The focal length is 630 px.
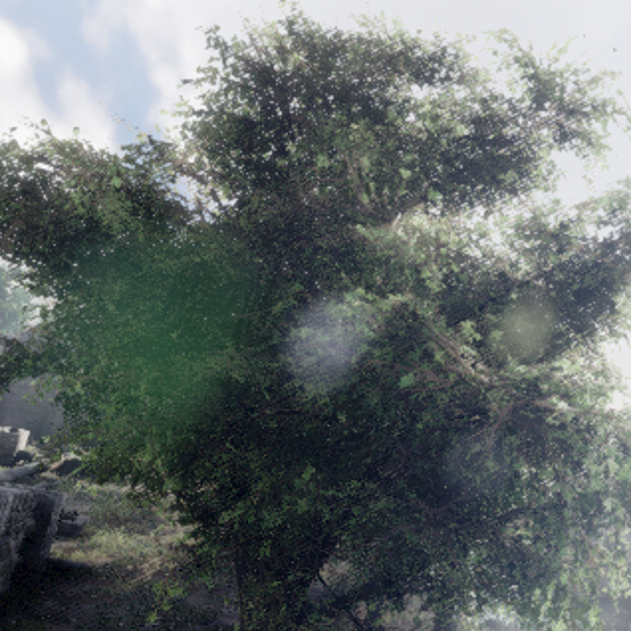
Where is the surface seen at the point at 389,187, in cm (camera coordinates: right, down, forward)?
(88, -139, 696)

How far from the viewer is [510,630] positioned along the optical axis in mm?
35773

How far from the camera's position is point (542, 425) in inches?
121

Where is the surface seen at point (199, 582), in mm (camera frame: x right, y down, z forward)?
(-2789, 6979, 17250)

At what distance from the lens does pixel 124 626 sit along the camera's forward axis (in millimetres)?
14133

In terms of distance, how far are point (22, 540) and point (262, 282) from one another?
1364 cm

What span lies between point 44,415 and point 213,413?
39296 mm

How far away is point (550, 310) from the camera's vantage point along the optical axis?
738cm

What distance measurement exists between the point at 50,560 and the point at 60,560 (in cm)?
22

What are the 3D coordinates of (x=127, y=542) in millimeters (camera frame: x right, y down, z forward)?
(-5324, 6882, 20416)

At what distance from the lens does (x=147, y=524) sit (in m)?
23.9

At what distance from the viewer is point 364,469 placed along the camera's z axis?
16.3 ft

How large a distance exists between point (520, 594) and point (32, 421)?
4146 cm

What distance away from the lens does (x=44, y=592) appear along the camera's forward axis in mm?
16329

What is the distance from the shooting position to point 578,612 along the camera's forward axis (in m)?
3.89

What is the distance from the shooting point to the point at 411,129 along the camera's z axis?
22.9ft
